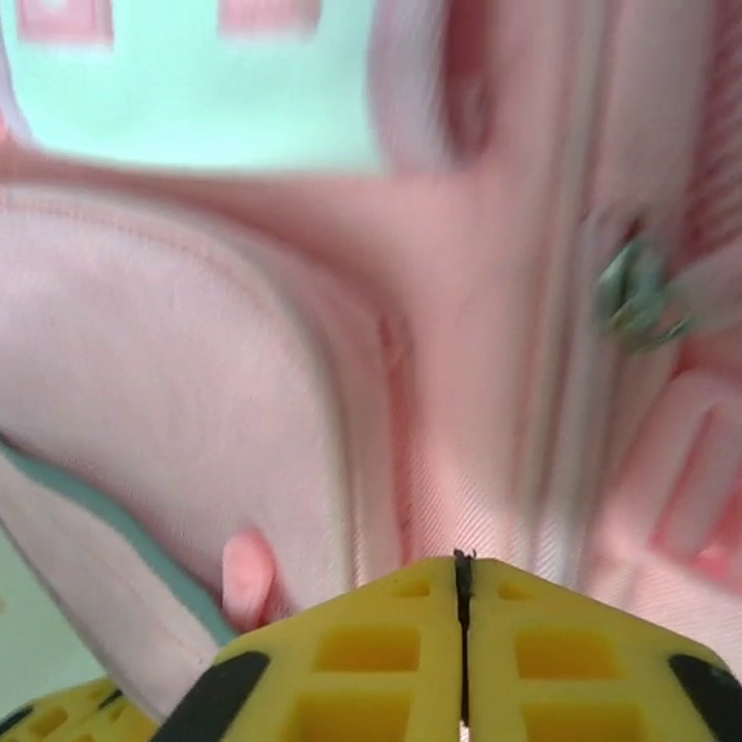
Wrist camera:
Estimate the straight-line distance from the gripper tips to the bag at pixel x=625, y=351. 4.6 cm.
